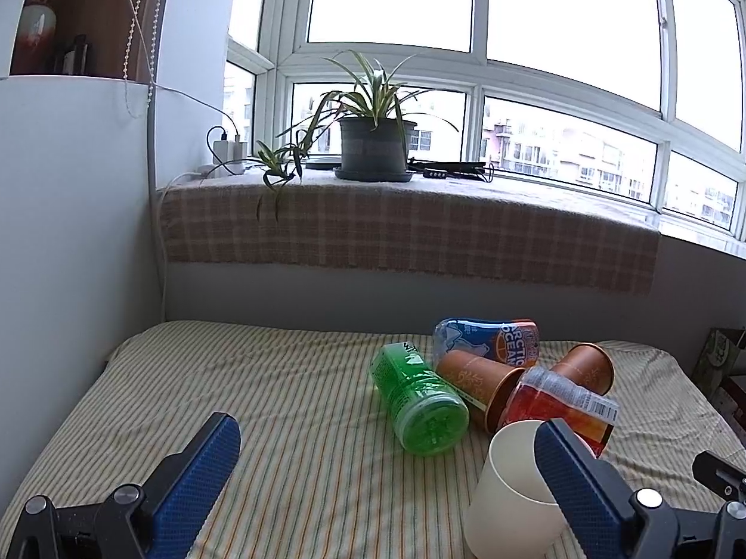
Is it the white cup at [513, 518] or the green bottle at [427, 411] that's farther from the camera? the green bottle
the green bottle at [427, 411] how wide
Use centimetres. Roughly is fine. around 6 cm
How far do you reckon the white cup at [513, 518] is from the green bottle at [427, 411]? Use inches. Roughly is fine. around 5 in
